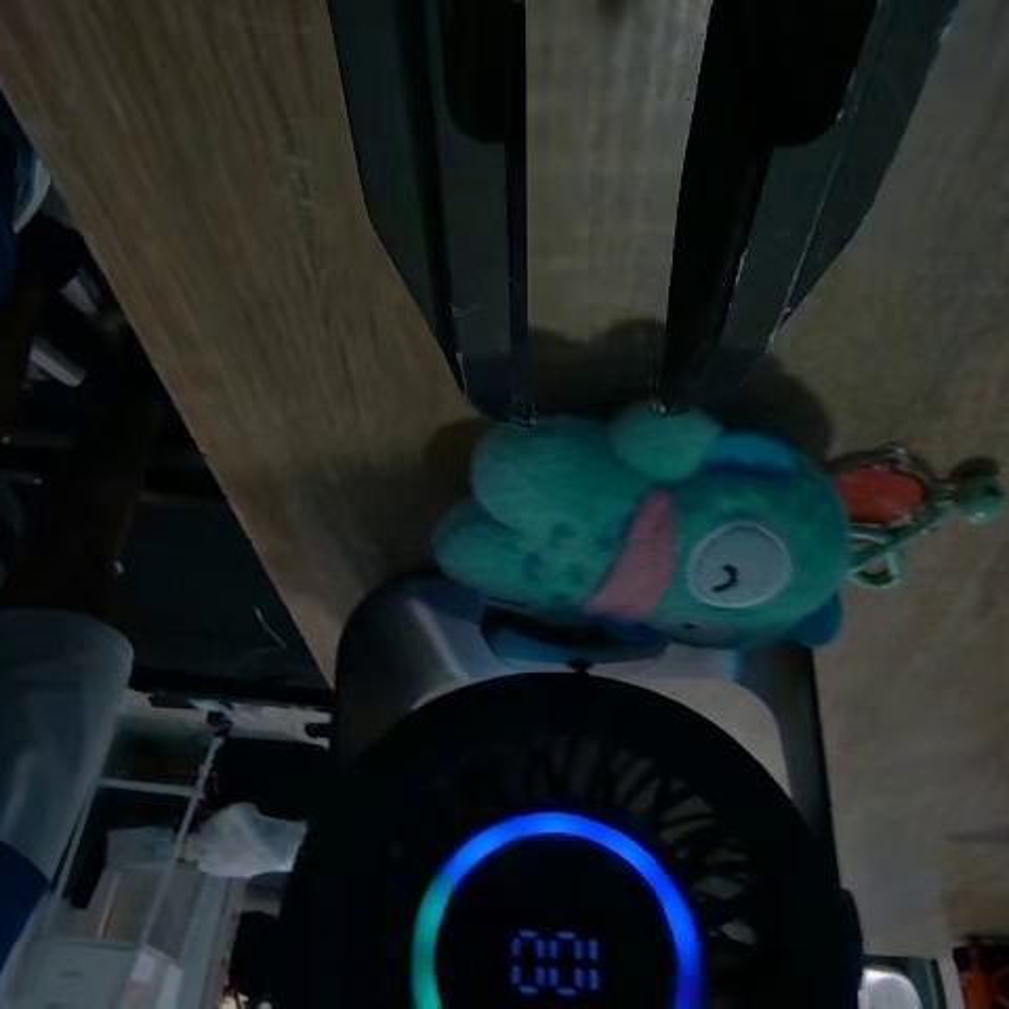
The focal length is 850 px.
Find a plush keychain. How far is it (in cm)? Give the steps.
Location: (701, 534)
Endpoints: (473, 484), (847, 556)
Apparent size = sqrt((847 - 473)^2 + (556 - 484)^2) = 381 px
Real size: about 9.0 cm
Depth = focal length * real size / apparent size = 850 * 9.0 / 381 = 20.1 cm
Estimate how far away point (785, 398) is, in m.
0.200
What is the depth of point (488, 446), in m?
0.188
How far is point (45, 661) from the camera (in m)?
0.859
